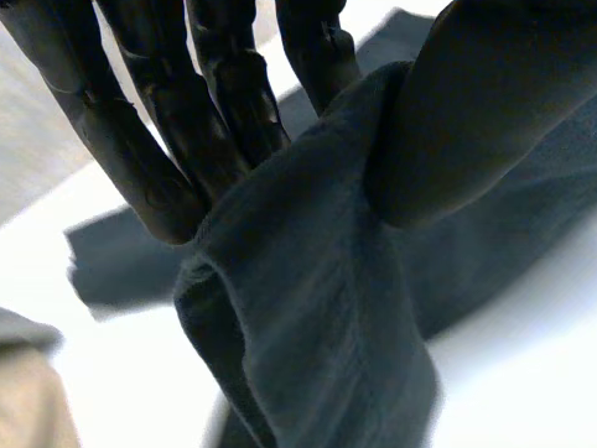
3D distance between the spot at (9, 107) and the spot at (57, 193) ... 12 centimetres
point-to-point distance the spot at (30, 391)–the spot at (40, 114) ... 38 centimetres
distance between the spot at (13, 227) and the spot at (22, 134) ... 11 centimetres
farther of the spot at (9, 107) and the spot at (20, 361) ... the spot at (9, 107)
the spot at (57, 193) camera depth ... 62 centimetres
